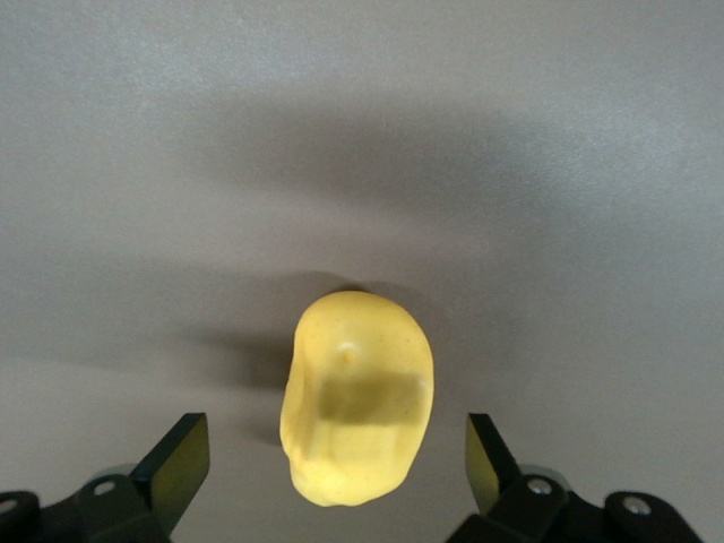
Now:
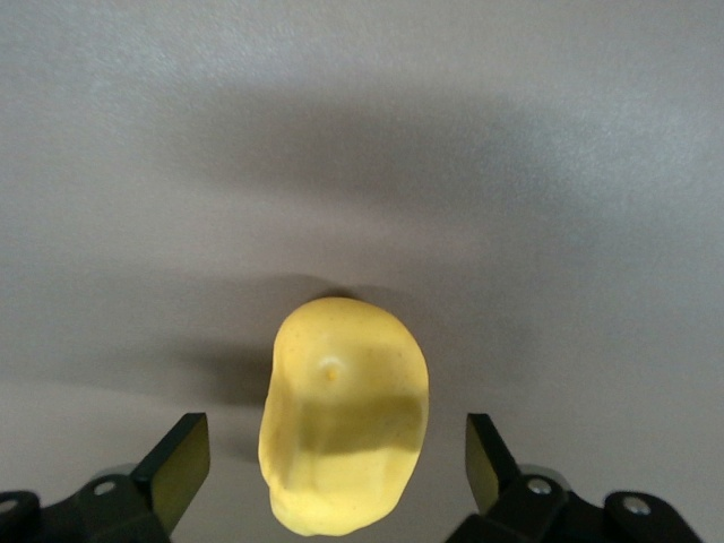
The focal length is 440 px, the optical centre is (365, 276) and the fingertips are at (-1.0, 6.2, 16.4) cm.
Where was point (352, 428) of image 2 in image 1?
[366, 404]
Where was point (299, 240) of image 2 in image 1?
[316, 240]
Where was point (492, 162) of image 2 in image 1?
[489, 170]
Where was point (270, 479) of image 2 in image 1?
[292, 451]
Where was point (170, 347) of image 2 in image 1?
[189, 336]
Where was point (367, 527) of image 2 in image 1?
[378, 499]
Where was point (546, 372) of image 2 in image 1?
[542, 362]
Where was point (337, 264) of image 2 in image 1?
[351, 261]
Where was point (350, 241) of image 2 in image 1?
[362, 241]
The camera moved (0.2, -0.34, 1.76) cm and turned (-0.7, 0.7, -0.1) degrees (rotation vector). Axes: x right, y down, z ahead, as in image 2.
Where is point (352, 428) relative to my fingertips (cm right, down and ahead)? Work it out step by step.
Same point in image 1: (366, 404)
Lens distortion: small
Without the rotation = (366, 404) rotated by (0.7, -0.7, 0.1) degrees = (360, 398)
Parallax in y = 398 − 428 = -30 px
Pixels from centre = 398 − 276 = 122 px
Depth = (focal length × move down − pixels from centre × move ahead) ÷ parallax = (440 × (-0.34) − 122 × 1.76) ÷ (-30) = (-149.6 − 214.72) ÷ (-30) = -364.32 ÷ (-30) = 12.1 cm
Right of the camera = (x − centre x) × depth ÷ focal length = (352 − 365) × 12.1 ÷ 440 = -0.4 cm
Down from the camera = (y − centre y) × depth ÷ focal length = (428 − 276) × 12.1 ÷ 440 = 4.2 cm
From the fingertips = (right, down, depth) − fingertips = (-0.4, 4.2, 12.1) − (-1.0, 6.2, 16.4) = (0.6, -2.0, -4.3) cm
Between the fingers? no
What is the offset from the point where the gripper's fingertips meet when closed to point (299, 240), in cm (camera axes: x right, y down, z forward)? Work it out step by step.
Same point in image 1: (316, 240)
Lens distortion: small
Without the rotation = (316, 240) rotated by (0.7, -0.7, 0.1) degrees = (311, 234)
Parallax in x = 311 − 299 = 12 px
Pixels from centre = 311 − 365 = -54 px
Depth = (focal length × move right − pixels from centre × move ahead) ÷ parallax = (440 × 0.2 − (-54) × 1.76) ÷ 12 = (88 − (-95.04)) ÷ 12 = 183.04 ÷ 12 = 15.3 cm
Right of the camera = (x − centre x) × depth ÷ focal length = (299 − 365) × 15.3 ÷ 440 = -2.3 cm
Down from the camera = (y − centre y) × depth ÷ focal length = (240 − 276) × 15.3 ÷ 440 = -1.3 cm
From the fingertips = (right, down, depth) − fingertips = (-2.3, -1.3, 15.3) − (-1.0, 6.2, 16.4) = (-1.3, -7.5, -1.1) cm
Between the fingers? no
